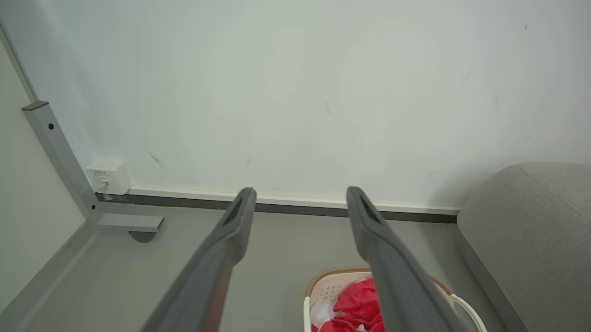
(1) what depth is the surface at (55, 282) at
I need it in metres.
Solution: 0.507m
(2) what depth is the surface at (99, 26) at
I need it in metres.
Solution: 0.465m
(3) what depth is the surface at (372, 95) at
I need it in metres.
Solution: 0.556m
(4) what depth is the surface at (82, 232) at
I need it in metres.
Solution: 0.560m
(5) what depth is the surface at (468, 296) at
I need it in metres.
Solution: 0.579m
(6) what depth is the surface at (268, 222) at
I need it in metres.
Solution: 0.739m
